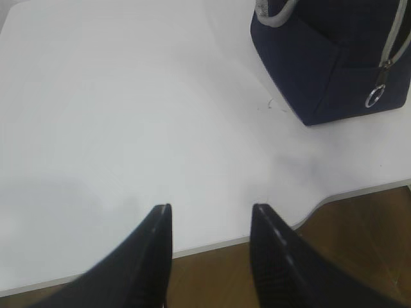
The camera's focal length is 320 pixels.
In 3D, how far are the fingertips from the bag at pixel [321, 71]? 27.9cm.
